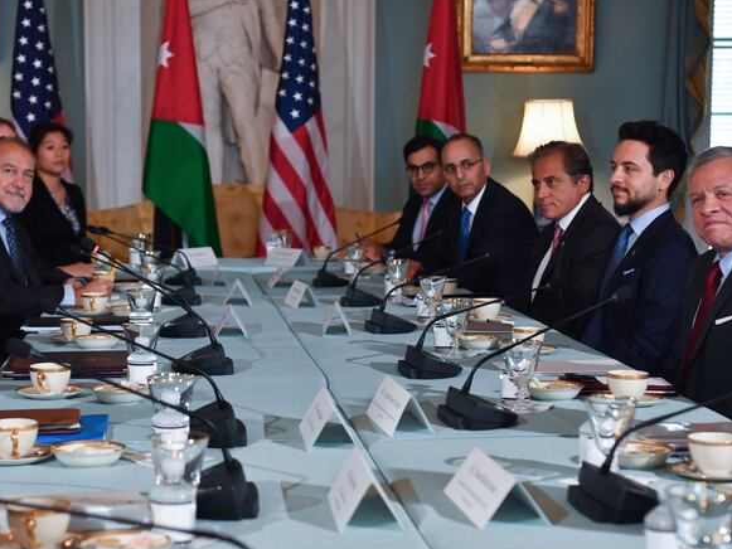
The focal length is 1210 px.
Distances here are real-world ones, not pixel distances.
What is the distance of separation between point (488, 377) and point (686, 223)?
537cm

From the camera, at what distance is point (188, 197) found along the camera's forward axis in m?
7.36

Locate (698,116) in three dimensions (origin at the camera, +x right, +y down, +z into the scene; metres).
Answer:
(2.15, -1.02, 7.89)

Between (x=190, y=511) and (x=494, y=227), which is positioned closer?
(x=190, y=511)

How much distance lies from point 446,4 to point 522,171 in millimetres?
1202

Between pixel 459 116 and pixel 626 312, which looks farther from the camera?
pixel 459 116

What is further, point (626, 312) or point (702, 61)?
point (702, 61)

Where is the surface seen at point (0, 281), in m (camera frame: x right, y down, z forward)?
(-1.29, 0.02, 4.26)

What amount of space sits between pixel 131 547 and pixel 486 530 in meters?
0.49

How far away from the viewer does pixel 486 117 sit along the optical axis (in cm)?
791

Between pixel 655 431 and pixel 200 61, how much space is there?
6.10 metres

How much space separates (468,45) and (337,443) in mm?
5988

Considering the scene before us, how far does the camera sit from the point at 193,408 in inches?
96.8

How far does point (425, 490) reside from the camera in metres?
1.89

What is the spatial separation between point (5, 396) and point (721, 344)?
1.78 m

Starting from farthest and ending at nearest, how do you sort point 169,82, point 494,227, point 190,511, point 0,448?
point 169,82
point 494,227
point 0,448
point 190,511

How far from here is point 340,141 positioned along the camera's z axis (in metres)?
7.90

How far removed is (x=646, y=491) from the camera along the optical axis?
1.75 metres

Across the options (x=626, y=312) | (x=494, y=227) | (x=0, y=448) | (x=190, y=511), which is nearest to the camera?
(x=190, y=511)

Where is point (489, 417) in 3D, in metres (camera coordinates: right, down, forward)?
(0.24, 0.27, 2.33)

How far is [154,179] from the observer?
24.0 ft

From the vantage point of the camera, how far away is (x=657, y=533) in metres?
1.47

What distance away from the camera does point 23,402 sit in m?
2.60
